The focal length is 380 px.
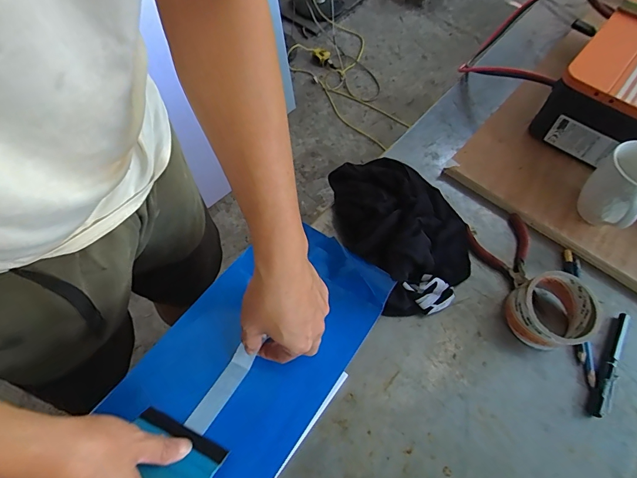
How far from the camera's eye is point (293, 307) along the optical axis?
0.358 meters

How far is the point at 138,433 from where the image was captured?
1.065 feet

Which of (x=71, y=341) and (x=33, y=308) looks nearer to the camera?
(x=33, y=308)

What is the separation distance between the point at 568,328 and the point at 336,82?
1.589 metres

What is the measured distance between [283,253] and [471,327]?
0.286 m

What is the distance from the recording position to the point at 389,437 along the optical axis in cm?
41.9

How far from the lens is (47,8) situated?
0.208 meters

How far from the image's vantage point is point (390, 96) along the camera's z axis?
181.1cm

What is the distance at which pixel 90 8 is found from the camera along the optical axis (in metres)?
0.224

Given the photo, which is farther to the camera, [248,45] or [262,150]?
[262,150]

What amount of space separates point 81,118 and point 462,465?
0.477m

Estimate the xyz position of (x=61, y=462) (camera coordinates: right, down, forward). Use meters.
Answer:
(-0.182, 0.158, 0.272)

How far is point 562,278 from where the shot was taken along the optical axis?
460 millimetres

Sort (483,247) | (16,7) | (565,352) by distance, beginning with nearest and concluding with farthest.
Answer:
1. (16,7)
2. (565,352)
3. (483,247)

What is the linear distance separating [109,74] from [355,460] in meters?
0.420

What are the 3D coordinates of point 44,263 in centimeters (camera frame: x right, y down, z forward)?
(-28.9, 2.6, 40.5)

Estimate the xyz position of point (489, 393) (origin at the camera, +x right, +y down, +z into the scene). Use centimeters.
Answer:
(19.8, 17.8, 44.3)

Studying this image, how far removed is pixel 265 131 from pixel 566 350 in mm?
440

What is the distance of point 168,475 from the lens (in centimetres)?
34.2

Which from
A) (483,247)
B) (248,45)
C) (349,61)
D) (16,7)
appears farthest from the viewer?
(349,61)

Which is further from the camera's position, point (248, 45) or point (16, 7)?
point (248, 45)

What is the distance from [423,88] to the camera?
182.8 cm

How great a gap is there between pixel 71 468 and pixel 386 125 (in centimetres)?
163.9
